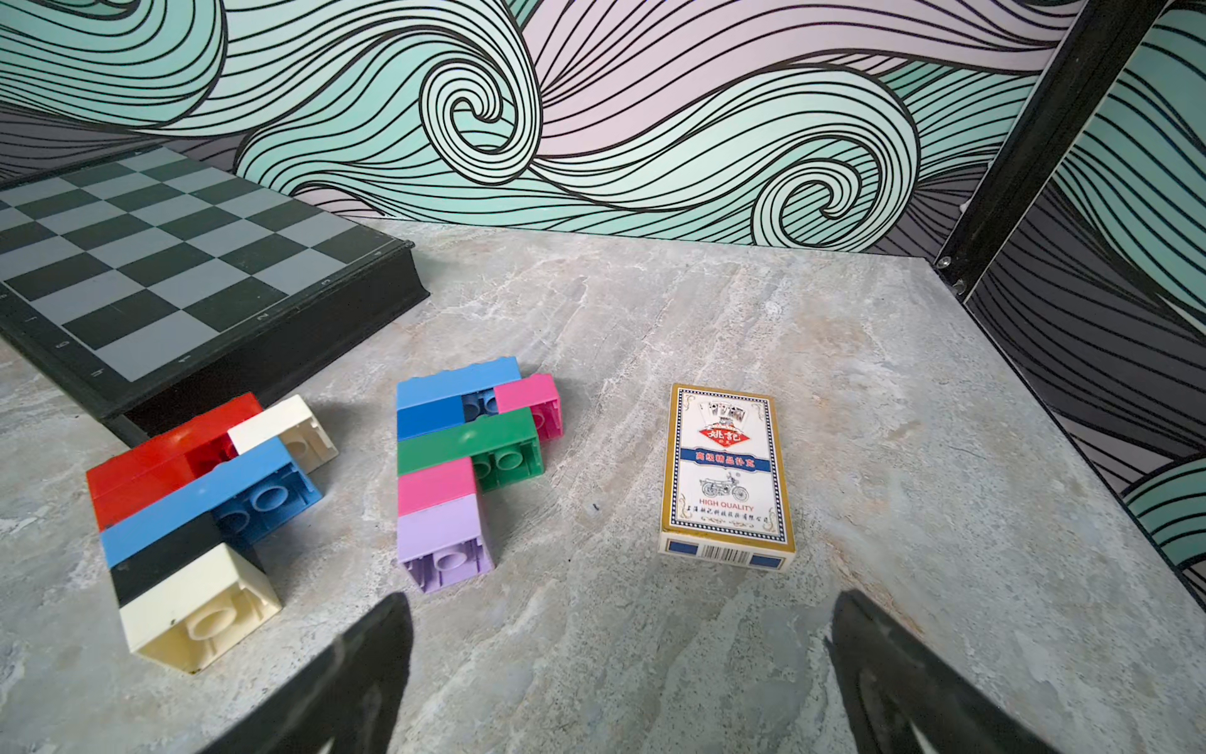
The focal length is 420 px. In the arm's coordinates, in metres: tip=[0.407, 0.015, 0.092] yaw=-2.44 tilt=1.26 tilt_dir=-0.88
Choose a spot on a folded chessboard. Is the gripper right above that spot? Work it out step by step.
Folded chessboard: pixel (163, 261)
Where the gripper would land: (609, 700)
Gap right in the image ≈ -0.291 m
Gap up in the image ≈ 0.205 m
Image right, in the arm's axes = (cos(yaw), sin(yaw)) = (cos(-2.44), sin(-2.44)) = (-0.764, -0.645)
Image up, in the arm's axes = (-sin(yaw), cos(yaw)) = (0.645, -0.764)
Move = gap right * image right + gap up * image up = -0.291 * (-0.764, -0.645) + 0.205 * (0.645, -0.764) = (0.355, 0.031) m
Target = tip + move = (0.407, 0.015) + (0.355, 0.031) = (0.762, 0.046) m
Distance to move = sqrt(0.355^2 + 0.031^2) = 0.356 m
Lined up (within 0.02 m)? 0.356 >= 0.02, so no
